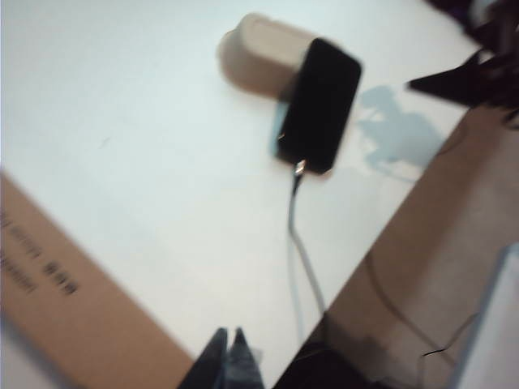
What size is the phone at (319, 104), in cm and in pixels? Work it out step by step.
Real size ~ 15.4 cm
Opposite edges: (302, 159), (338, 49)
Size in the image = sqrt((338 - 302)**2 + (159 - 49)**2) = 116 px
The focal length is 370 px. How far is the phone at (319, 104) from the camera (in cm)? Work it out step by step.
Distance = focal length * real size / size in the image = 370 * 15.4 / 116 = 49.1 cm
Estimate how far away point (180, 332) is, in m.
0.34
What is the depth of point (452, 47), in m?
0.72
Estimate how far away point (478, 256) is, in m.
1.54
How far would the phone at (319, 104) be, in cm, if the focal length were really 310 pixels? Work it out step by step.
Distance = focal length * real size / size in the image = 310 * 15.4 / 116 = 41.2 cm
